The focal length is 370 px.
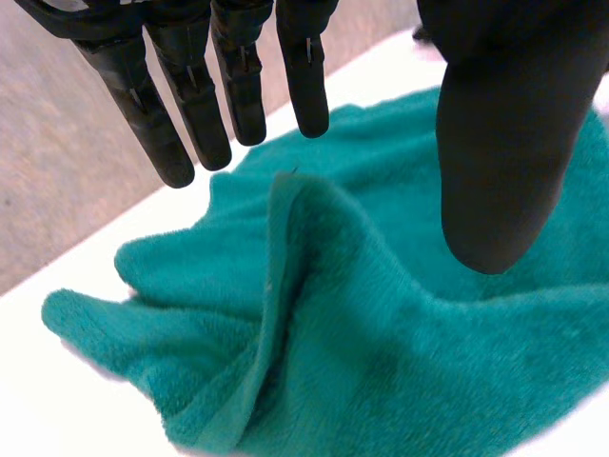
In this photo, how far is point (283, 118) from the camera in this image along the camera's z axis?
676 millimetres

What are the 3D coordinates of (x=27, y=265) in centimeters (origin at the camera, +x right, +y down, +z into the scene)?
(-39.9, 4.8, 53.1)

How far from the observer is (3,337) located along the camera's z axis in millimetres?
415

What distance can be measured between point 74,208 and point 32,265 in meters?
0.10

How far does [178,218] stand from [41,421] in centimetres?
26.7

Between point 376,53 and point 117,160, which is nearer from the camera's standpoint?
point 117,160

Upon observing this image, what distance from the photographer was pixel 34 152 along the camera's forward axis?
50.9 centimetres

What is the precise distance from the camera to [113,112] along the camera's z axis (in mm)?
561

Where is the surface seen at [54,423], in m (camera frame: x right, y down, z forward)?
(-0.192, 0.147, 0.284)

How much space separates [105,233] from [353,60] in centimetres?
63.1

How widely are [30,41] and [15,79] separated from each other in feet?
0.18

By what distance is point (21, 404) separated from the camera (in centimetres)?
31.3

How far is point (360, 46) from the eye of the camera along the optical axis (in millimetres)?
850

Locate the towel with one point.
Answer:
(381, 353)

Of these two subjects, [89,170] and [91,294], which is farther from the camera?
[89,170]

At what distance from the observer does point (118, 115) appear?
0.56 m

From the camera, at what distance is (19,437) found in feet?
0.93

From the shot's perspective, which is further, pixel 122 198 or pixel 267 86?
pixel 267 86
